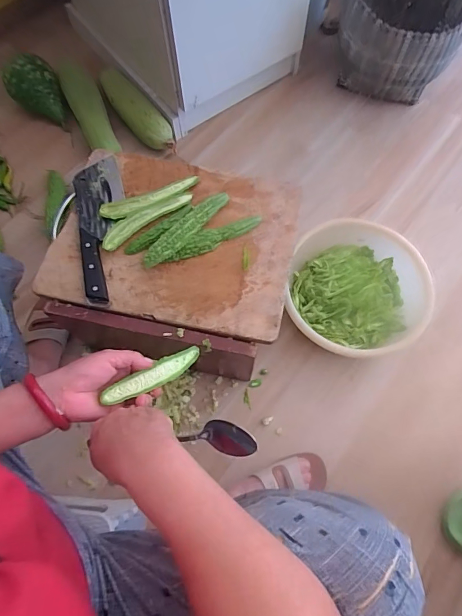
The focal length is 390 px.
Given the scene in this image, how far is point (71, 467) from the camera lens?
74.3 cm

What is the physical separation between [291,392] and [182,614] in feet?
1.590

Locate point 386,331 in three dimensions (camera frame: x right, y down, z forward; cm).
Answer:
(32.0, 4.7, 79.4)

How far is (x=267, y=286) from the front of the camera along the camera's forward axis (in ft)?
2.029

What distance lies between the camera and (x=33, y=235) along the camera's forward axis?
3.044 feet

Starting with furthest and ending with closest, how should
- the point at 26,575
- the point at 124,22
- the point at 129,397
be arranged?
the point at 124,22 > the point at 129,397 > the point at 26,575

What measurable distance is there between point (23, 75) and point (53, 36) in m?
0.312

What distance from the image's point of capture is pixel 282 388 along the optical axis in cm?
79.8

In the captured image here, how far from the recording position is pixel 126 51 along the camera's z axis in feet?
3.971

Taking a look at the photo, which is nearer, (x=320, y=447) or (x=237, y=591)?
(x=237, y=591)

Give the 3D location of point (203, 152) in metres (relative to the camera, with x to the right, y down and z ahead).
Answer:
(-0.068, -0.396, 0.983)

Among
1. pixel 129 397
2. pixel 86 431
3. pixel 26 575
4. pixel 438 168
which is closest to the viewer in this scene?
pixel 26 575

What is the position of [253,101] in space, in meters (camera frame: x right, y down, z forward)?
(0.061, -0.551, 1.023)

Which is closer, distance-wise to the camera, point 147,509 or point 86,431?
point 147,509

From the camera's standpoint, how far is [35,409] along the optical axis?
1.358ft

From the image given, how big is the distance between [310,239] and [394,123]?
0.472 m

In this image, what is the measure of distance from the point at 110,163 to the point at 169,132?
12.40 inches

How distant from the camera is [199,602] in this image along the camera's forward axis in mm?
278

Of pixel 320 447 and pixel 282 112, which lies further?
pixel 282 112

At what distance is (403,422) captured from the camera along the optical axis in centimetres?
77.6

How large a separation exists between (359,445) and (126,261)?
0.559 metres

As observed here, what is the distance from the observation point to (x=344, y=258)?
32.52 inches

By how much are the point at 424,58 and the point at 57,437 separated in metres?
1.133
